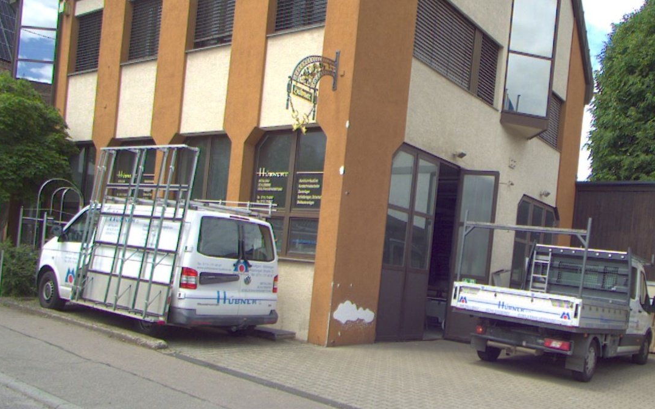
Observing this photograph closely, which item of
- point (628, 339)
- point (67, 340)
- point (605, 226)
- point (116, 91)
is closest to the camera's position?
point (67, 340)

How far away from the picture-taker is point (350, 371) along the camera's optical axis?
795 cm

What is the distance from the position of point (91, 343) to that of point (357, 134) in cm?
507

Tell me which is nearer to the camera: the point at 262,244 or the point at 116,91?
the point at 262,244

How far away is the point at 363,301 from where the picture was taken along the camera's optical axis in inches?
414

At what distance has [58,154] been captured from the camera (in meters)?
16.1

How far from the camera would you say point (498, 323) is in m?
9.56

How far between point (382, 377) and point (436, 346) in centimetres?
401

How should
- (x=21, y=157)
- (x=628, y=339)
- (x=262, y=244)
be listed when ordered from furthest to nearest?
1. (x=21, y=157)
2. (x=628, y=339)
3. (x=262, y=244)

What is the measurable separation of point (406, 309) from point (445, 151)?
329 centimetres

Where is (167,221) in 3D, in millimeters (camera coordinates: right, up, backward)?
(-2271, -262, -9196)

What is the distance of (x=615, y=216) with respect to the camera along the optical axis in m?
17.3

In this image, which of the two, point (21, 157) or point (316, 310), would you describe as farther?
point (21, 157)

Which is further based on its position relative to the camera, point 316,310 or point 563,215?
point 563,215

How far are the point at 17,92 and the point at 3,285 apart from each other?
494 cm

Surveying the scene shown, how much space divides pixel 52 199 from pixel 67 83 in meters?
4.05

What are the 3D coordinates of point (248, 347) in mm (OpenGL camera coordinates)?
(-1161, -2056, -9076)

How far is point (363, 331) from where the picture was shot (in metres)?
10.5

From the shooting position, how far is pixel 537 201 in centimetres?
1620

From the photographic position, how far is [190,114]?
13302 mm

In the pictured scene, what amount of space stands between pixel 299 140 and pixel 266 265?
269cm

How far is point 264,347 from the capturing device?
9.24 meters

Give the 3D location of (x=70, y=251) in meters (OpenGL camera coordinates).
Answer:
(-4.23, -0.79, -10.78)
